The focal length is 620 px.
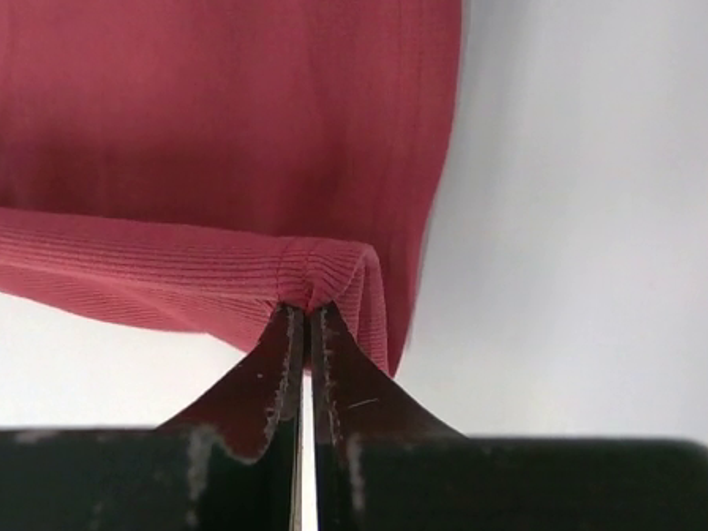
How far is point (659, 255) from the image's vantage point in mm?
190

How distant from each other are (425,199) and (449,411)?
0.266ft

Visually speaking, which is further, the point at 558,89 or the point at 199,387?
the point at 199,387

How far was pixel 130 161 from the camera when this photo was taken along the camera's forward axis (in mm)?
222

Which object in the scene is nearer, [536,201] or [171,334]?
[536,201]

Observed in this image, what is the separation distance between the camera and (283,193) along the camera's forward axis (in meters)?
0.208

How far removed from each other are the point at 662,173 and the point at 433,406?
4.28 inches

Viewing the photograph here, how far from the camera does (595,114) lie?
181 millimetres

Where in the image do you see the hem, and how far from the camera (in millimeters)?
(326, 269), 164 millimeters

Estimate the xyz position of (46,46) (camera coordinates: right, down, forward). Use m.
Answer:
(-0.114, -0.082, 0.219)

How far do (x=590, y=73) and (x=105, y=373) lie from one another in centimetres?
23.0

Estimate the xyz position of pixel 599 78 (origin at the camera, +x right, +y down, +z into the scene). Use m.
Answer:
(0.069, -0.053, 0.177)

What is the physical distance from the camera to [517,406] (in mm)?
219

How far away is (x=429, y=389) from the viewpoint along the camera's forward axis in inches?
8.91

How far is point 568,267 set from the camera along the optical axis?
7.82 inches

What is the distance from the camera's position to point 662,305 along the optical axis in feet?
0.637
